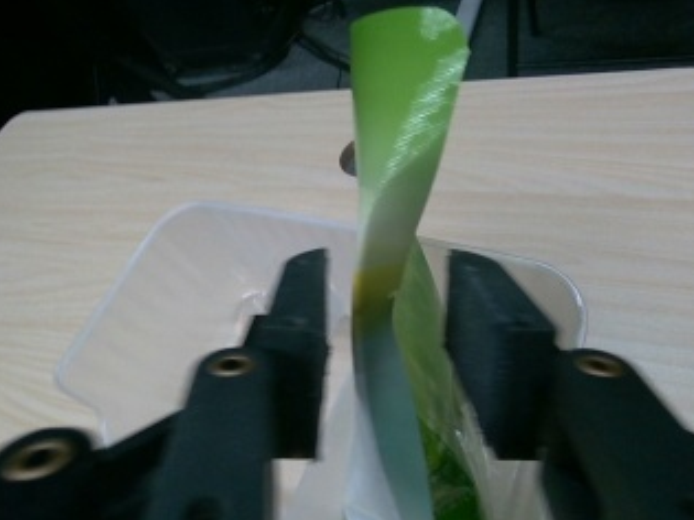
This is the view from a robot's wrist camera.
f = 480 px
lens-to-point at (468, 126) distance: 380 millimetres
the point at (617, 373) depth from viewpoint: 67 millimetres
camera-to-point at (644, 355) distance: 251 millimetres
the point at (181, 106) distance from viewpoint: 530 millimetres
